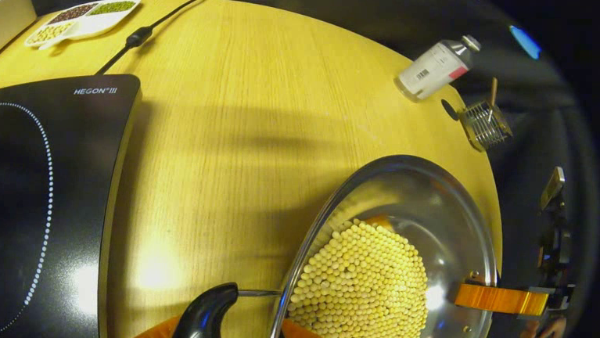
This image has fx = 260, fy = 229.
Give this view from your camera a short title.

A metal bowl of pale yellow beans sits beside a black cooktop on a wooden table.

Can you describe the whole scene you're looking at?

I'm looking down at a light wooden table through a wide-angle lens. A shiny metal bowl holding many small, round, pale yellow beans or peas is at the bottom, with a black cooktop on the left. A bottle with a white label and a small metal container are towards the right, and a white divided dish is at the top left.

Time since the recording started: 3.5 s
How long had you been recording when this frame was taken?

I had been recording for 3.5 seconds.

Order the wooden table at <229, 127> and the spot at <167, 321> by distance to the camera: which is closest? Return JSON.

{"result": "spot at <167, 321>"}

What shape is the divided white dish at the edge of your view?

Elongated, with rounded ends

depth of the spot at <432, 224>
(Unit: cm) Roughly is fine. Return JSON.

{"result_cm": 22}

